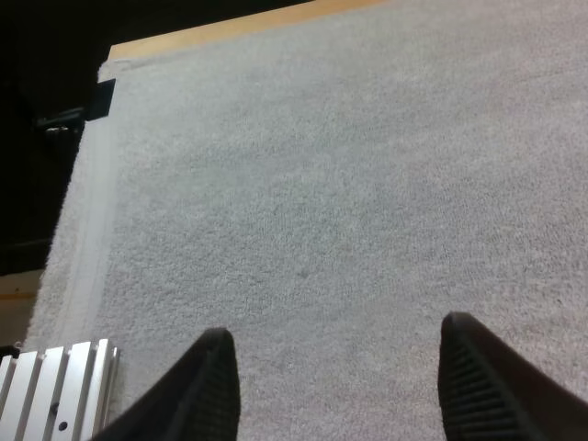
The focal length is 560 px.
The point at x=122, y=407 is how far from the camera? Around 34.8 cm.
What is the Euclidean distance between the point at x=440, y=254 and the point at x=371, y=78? Around 22.8 cm.
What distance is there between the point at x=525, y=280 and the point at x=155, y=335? Around 24.4 cm.
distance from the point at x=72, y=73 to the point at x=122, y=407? Around 52.8 cm.
